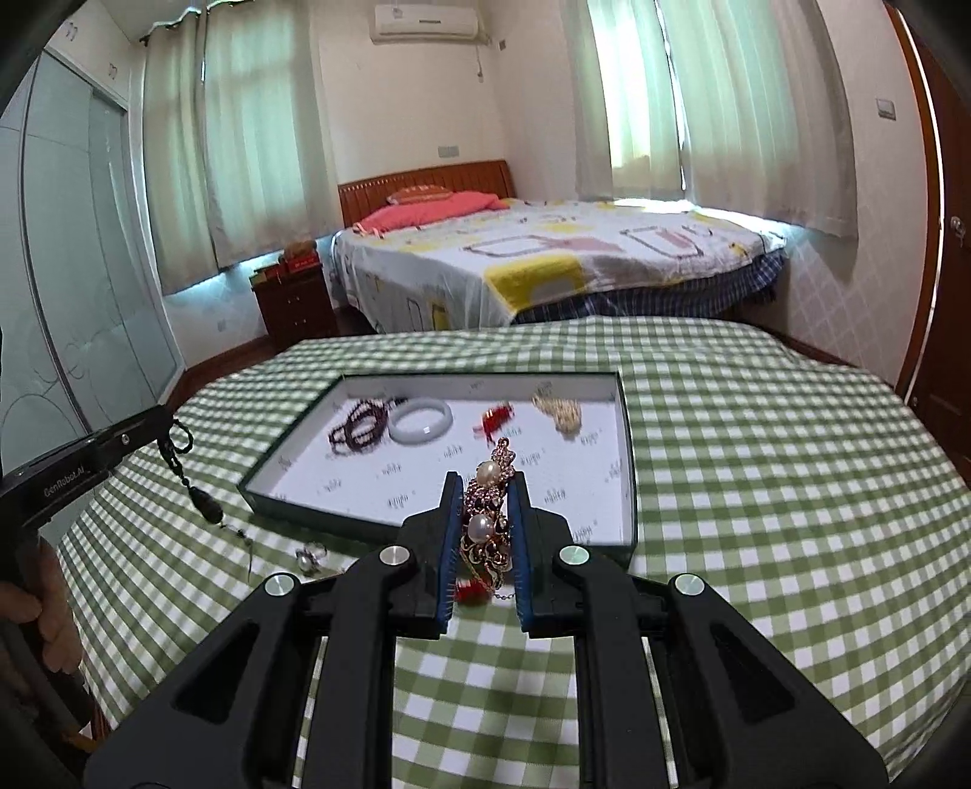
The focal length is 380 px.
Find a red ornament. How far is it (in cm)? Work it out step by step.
Position in the image: (500, 414)
Edges: (484, 435), (507, 402)
Span in the image = √((507 − 484)² + (435 − 402)²) = 40 px
Real span ≈ 4.2 cm
Distance = focal length × real span ÷ span in the image = 380 × 4.2 ÷ 40 = 39.9 cm
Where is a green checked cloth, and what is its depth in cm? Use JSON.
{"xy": [787, 477], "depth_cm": 24.3}
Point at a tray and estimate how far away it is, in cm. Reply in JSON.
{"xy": [362, 497], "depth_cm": 30.6}
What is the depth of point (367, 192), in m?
2.241
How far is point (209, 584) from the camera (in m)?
0.222
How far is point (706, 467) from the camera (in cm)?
27.8
